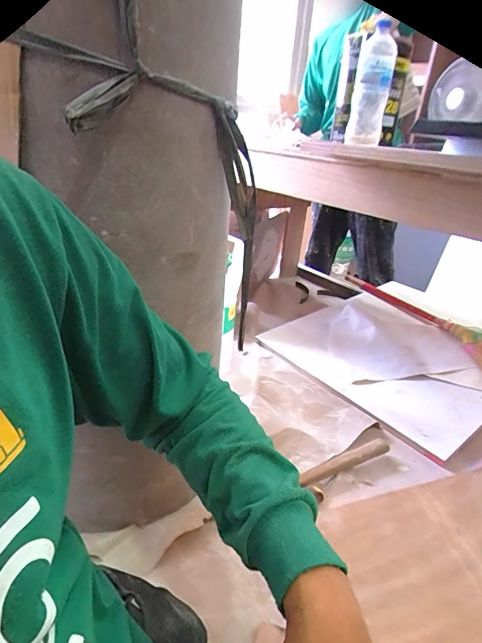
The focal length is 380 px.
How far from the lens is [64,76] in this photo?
1.088ft

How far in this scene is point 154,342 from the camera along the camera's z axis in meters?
0.328

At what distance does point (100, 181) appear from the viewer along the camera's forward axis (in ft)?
1.236

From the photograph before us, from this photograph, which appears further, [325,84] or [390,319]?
[325,84]

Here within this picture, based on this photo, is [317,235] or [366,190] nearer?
[366,190]

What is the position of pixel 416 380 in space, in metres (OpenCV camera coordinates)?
(0.467, 0.156, 1.021)

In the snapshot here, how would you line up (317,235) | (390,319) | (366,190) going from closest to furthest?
1. (366,190)
2. (390,319)
3. (317,235)

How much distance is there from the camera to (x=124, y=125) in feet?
1.198

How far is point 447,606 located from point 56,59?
71.2cm

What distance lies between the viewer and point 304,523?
0.289m

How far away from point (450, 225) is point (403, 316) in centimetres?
69.2

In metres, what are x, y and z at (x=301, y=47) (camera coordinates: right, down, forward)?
(0.349, -1.580, 2.220)

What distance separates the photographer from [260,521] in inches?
11.28

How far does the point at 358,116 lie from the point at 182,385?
0.808 meters

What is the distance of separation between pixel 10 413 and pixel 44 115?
0.281 meters

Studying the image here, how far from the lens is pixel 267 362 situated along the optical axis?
103.5 cm

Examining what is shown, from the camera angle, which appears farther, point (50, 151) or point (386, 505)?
point (386, 505)

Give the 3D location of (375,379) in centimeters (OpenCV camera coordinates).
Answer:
(35.0, 15.1, 100.2)

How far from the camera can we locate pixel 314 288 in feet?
5.360

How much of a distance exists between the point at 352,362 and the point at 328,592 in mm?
852

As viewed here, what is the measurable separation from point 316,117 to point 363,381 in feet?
3.949

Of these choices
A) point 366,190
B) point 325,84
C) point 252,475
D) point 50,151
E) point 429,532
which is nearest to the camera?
point 252,475

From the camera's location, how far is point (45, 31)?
318 mm
